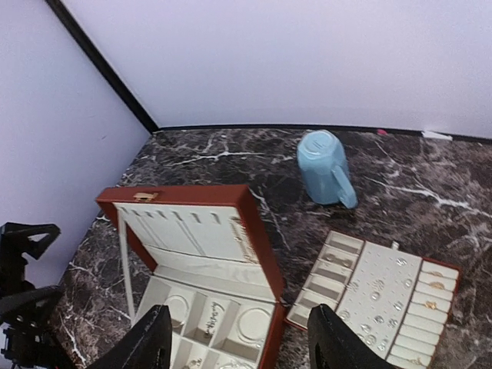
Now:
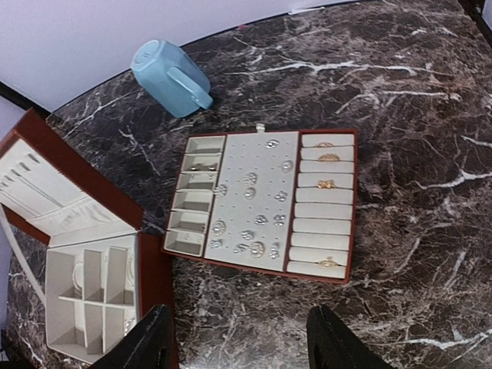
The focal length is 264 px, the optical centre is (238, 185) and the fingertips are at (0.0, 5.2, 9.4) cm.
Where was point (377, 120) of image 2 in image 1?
[474, 261]
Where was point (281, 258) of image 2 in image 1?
[386, 351]
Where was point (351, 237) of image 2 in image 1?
[436, 347]
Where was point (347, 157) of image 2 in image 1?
[450, 287]
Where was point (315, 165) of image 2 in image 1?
[427, 288]
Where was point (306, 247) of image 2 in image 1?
[404, 347]
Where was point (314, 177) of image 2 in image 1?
[424, 297]
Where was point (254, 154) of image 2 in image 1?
[385, 265]
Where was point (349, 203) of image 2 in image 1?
[442, 323]
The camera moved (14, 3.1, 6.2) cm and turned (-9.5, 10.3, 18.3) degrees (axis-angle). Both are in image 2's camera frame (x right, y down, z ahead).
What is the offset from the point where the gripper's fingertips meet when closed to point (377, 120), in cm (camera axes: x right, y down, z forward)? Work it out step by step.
Same point in image 1: (474, 261)
Lens distortion: too large to triangulate
Depth by eye ≈ 26.9 cm
Right of the camera ≈ 15.9 cm
Down from the camera ≈ -7.4 cm
Offset = (right, down, depth) - fingertips = (15.9, -7.4, 26.9) - (0.0, 5.2, 9.4) = (15.9, -12.6, 17.5) cm
Between the fingers? no
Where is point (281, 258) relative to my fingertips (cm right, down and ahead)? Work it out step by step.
Same point in image 1: (386, 351)
Lens distortion: too large to triangulate
Depth by eye ≈ 24.3 cm
Right of the camera ≈ 4.1 cm
Down from the camera ≈ 7.0 cm
Offset = (right, down, depth) - fingertips = (4.1, 7.0, 24.3) - (0.0, 5.2, 9.4) = (4.1, 1.8, 14.9) cm
Between the fingers? no
